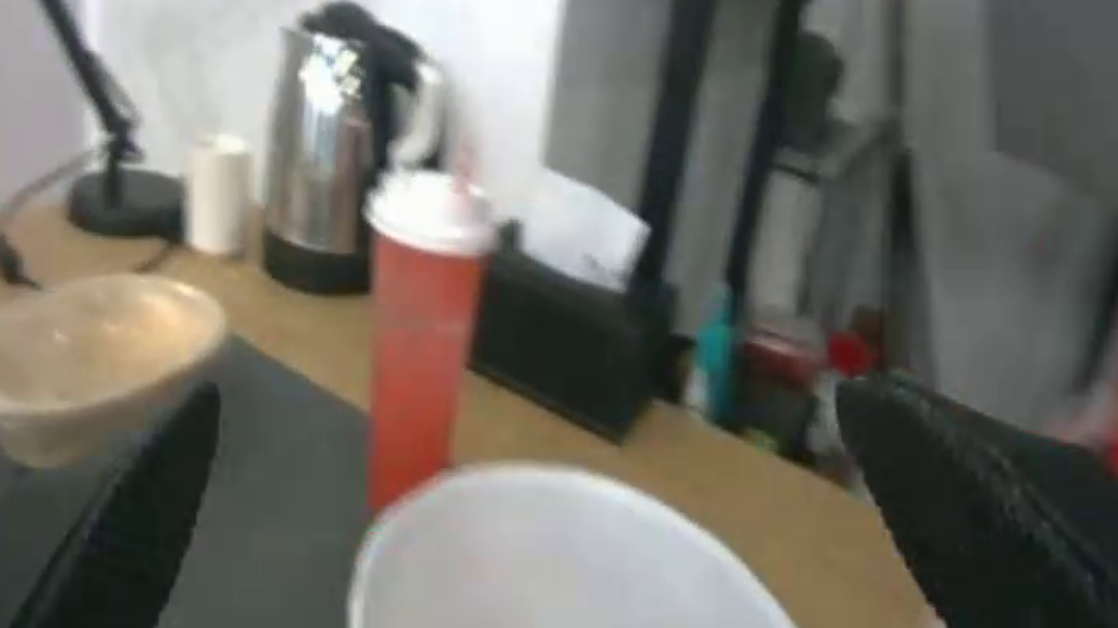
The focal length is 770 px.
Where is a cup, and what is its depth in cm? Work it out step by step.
Location: (222, 160)
Opposite edges: (187, 194), (249, 194)
Span in the image = 249 - 187 = 62 px
True span: about 7.0 cm
Depth = focal length * true span / span in the image = 770 * 7.0 / 62 = 86.9 cm
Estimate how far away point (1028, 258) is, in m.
2.551
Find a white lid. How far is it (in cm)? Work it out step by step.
Location: (432, 211)
Opposite edges: (426, 251), (439, 172)
Span in the image = sqrt((439 - 426)^2 + (251 - 172)^2) = 80 px
True span: about 5.2 cm
Depth = focal length * true span / span in the image = 770 * 5.2 / 80 = 50.0 cm
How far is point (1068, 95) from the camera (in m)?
1.434
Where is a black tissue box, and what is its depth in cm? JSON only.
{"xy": [574, 345], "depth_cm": 73.5}
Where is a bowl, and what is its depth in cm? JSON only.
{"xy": [68, 369], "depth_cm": 60.0}
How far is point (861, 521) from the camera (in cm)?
70.3
